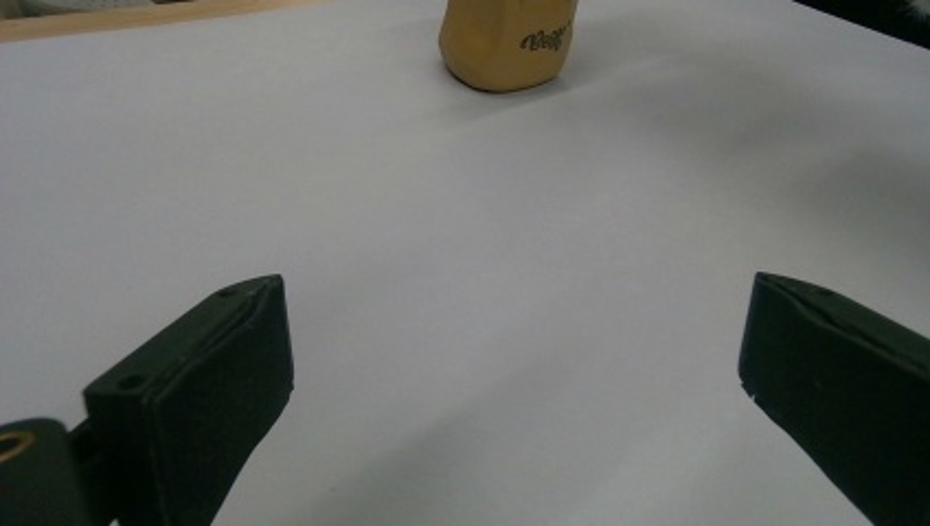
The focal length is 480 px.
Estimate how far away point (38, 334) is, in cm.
15.6
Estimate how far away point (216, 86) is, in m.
0.273
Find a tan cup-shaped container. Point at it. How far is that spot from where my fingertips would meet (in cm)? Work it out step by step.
Where the fingertips would meet: pixel (506, 294), depth ≈ 11.4 cm
Tan cup-shaped container: pixel (505, 38), depth ≈ 27.2 cm
Forward = object depth − fingertip depth = 27.2 − 11.4 = 15.8 cm
Right of the fingertips ≈ 1.3 cm
Down from the fingertips ≈ -13.6 cm
Total distance = √(forward² + right² + down²) = √(15.8² + 1.3² + (-13.6)²) = 20.9 cm
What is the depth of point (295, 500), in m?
0.130
